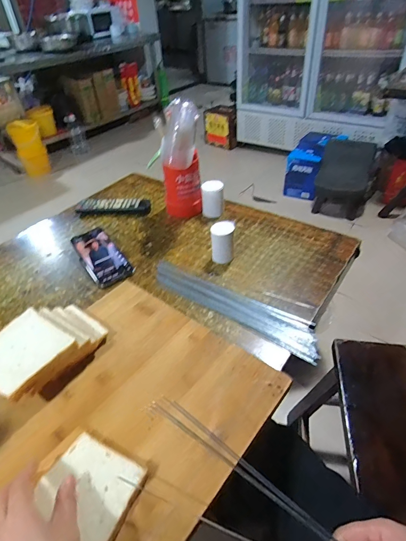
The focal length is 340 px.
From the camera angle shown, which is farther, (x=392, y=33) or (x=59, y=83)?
(x=59, y=83)

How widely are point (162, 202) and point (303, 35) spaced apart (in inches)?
59.05

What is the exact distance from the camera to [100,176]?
215.6 cm

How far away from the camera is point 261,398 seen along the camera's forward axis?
0.446 meters

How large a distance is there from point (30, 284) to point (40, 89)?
2350mm

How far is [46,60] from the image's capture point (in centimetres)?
230.7

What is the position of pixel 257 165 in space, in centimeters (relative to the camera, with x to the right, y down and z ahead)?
(35.7, -68.7, 220.5)

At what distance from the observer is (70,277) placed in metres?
0.679

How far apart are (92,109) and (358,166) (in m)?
1.894

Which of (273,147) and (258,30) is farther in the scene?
(273,147)

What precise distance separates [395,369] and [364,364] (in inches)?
2.40

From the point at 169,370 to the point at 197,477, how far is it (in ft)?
0.452

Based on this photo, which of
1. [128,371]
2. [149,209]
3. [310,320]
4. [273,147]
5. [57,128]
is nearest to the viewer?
[128,371]

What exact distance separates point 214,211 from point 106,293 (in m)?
0.312

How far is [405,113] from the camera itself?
141.1cm

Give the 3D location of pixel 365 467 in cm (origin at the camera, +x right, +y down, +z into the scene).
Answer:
(29.7, 36.1, 61.7)

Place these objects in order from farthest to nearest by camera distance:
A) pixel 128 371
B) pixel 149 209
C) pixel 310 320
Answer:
pixel 149 209
pixel 310 320
pixel 128 371

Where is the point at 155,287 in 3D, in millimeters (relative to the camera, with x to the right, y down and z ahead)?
(-90, 32, 635)

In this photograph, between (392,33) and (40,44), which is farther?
(40,44)

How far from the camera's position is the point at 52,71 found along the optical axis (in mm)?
2362

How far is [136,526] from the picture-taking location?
0.348 metres

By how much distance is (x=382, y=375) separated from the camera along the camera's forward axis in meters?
0.739

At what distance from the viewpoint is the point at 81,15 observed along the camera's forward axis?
2261mm
